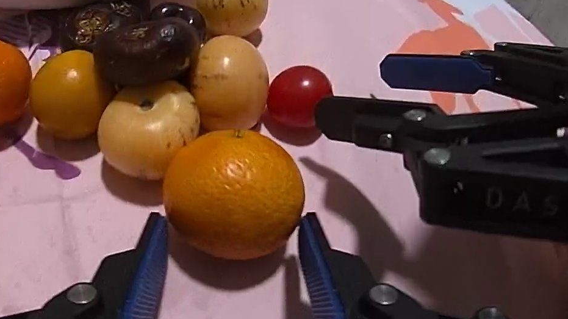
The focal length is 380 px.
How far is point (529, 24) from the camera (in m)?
0.30
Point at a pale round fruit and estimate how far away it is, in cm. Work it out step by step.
Location: (148, 127)
Edges: (113, 167), (181, 85)
Size in pixels = √((181 - 113)² + (167 - 85)²) = 107 px
Physical size ≈ 4.0 cm
Depth = focal length · physical size / size in pixels = 380 · 4.0 / 107 = 14.2 cm
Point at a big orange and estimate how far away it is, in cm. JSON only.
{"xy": [234, 194], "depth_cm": 10.8}
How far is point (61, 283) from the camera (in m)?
0.12
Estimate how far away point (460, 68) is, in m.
0.15
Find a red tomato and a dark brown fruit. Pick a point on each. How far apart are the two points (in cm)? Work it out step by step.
Red tomato: pixel (298, 96), depth ≈ 16.3 cm
Dark brown fruit: pixel (146, 51), depth ≈ 12.9 cm
Difference across the image ≈ 6.1 cm
Depth difference = 16.3 - 12.9 = 3.4 cm
Distance = √(difference across the image² + depth difference²) = √(6.1² + 3.4²) = 7.0 cm
